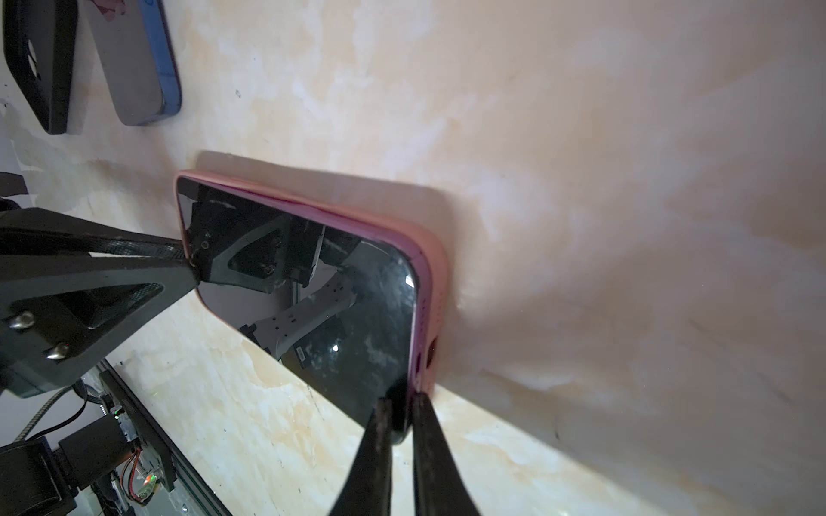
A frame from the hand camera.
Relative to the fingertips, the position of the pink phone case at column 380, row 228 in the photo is higher.
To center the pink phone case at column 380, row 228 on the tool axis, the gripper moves 0.5 centimetres to the left and 5.2 centimetres up.
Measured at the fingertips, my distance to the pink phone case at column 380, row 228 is 5.6 centimetres.
